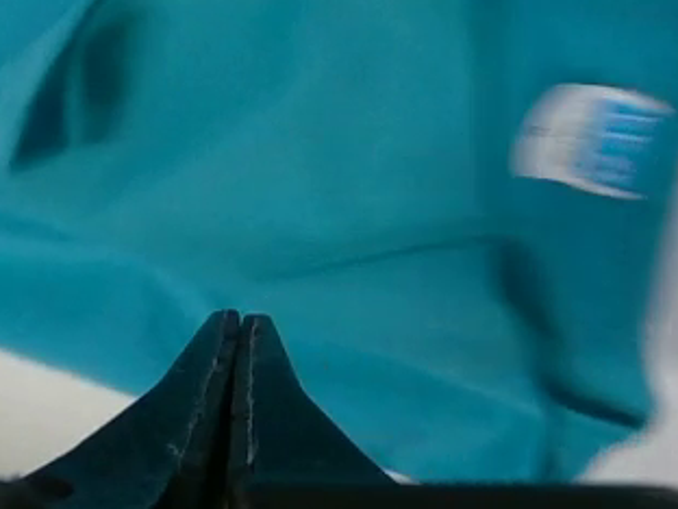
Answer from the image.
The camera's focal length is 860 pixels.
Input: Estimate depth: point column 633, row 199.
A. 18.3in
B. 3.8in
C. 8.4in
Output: C
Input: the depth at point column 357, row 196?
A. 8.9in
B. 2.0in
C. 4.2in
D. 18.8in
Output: A
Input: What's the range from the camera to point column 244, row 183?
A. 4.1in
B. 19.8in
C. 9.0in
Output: C
